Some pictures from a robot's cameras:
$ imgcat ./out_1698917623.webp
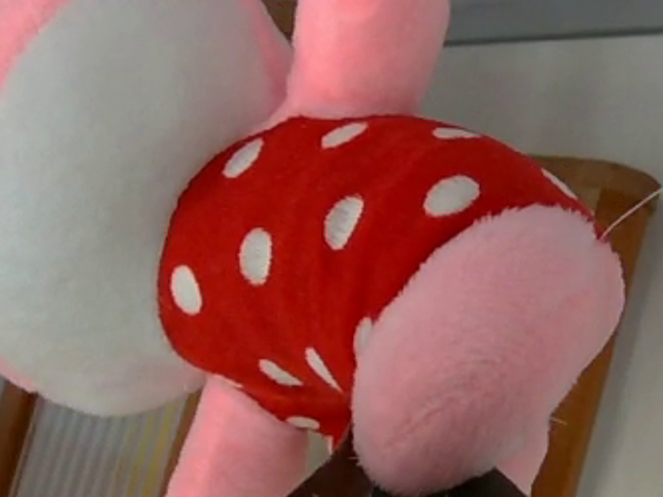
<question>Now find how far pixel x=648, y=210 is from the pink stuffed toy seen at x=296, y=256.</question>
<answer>~22.4 centimeters</answer>
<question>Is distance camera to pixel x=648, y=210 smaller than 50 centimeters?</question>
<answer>Yes</answer>
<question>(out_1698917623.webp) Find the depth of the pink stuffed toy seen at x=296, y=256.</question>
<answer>~12.2 centimeters</answer>
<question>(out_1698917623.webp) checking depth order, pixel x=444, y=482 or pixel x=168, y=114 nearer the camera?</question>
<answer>Pixel x=444, y=482</answer>
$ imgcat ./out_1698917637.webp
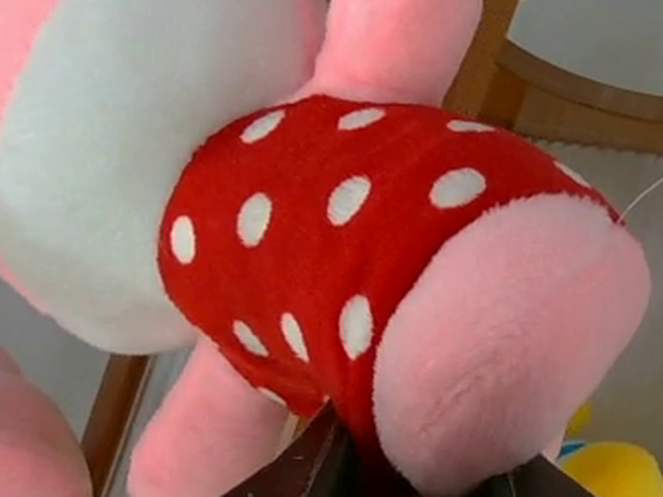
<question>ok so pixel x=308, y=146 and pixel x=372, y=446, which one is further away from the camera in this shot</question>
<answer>Pixel x=308, y=146</answer>
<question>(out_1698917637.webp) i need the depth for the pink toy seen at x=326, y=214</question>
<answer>~11.5 centimeters</answer>
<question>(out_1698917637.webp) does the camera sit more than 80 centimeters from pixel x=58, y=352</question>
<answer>No</answer>
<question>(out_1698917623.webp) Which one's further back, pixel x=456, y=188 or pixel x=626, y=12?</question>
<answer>Pixel x=626, y=12</answer>
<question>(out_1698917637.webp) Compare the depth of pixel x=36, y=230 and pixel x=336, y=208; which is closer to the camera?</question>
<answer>Pixel x=336, y=208</answer>
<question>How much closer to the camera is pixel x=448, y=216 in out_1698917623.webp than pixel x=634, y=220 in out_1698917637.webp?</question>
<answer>21.6 centimeters</answer>
